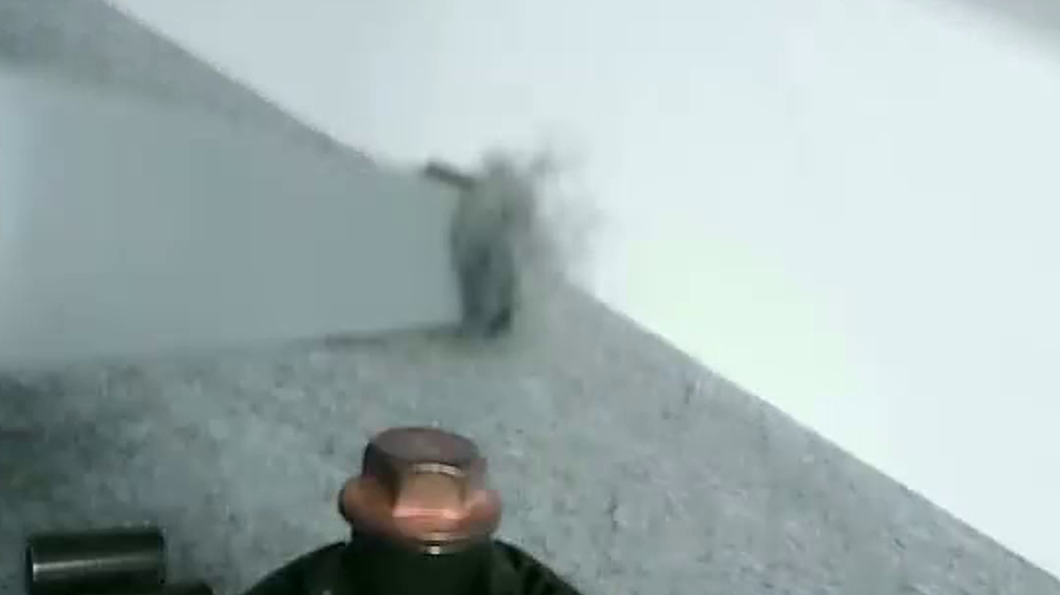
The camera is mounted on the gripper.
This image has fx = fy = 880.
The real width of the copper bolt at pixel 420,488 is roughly 0.018 metres.
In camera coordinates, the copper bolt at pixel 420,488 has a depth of 0.106 metres.
